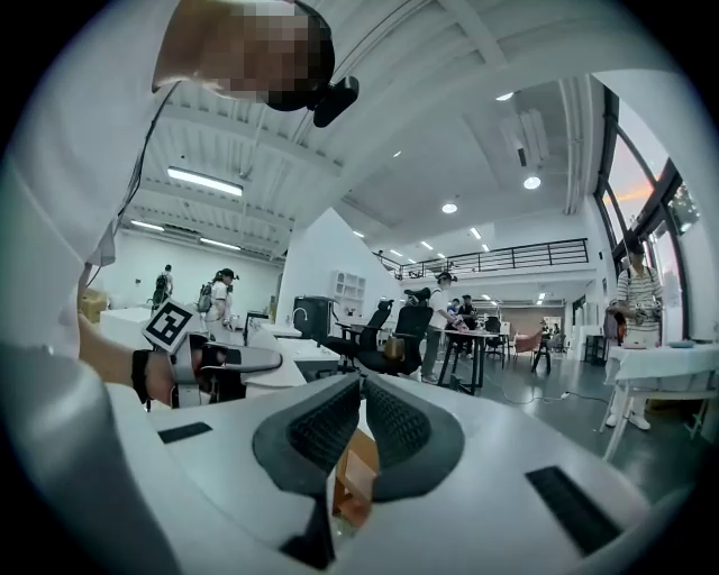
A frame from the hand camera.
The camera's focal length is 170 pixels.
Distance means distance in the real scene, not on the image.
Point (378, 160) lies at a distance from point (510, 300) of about 6.24 m.
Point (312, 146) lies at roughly 1.64 m from the camera.
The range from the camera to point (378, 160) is 1.57 m.
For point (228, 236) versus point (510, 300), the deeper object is point (510, 300).
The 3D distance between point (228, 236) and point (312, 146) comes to 4.28 m.
